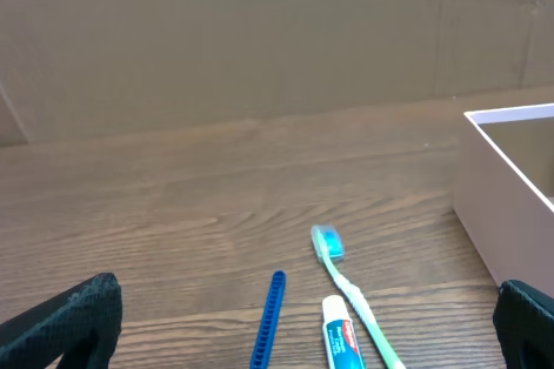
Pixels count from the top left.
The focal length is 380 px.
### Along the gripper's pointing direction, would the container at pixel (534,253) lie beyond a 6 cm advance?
yes

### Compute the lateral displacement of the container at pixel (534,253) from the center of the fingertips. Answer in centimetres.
13.8 cm right

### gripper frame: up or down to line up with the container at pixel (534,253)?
down

